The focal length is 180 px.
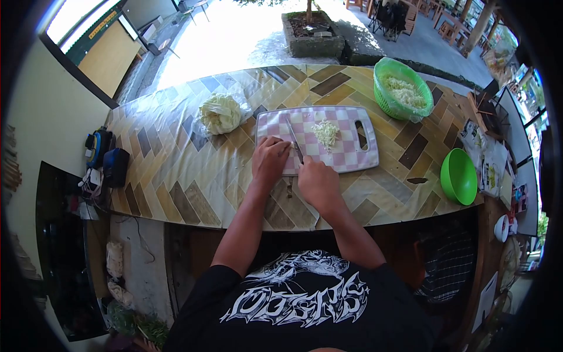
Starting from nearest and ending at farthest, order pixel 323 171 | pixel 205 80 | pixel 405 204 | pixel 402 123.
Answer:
pixel 323 171
pixel 405 204
pixel 402 123
pixel 205 80

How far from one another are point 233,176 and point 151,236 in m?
0.588

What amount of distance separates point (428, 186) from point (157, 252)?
3.681 ft

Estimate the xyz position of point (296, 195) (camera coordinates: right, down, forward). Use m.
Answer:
(0.044, 0.066, 0.479)

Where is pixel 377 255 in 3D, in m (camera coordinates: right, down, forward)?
(0.226, 0.195, 0.340)

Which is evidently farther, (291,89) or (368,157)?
(291,89)

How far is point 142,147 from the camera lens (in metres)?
0.591

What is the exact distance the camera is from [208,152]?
0.544 meters

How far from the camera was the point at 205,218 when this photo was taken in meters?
0.482

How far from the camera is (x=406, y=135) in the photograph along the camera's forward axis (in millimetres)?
501

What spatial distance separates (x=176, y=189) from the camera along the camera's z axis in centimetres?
51.5

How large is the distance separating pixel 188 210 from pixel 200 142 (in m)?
0.227

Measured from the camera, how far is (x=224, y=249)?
0.375 m

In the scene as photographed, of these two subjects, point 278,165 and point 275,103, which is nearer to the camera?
point 278,165

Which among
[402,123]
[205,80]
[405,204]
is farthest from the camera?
[205,80]

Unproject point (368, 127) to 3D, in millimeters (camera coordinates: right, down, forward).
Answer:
(275, -137, 498)

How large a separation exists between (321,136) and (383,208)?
0.274m

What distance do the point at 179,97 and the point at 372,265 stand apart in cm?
89.8

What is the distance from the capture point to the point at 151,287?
1.919ft

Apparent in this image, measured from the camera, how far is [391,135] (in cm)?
50.4

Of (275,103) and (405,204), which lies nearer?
(405,204)

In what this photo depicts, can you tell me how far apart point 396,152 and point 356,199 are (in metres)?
0.213

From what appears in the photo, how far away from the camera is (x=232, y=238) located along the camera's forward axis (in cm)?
38.9
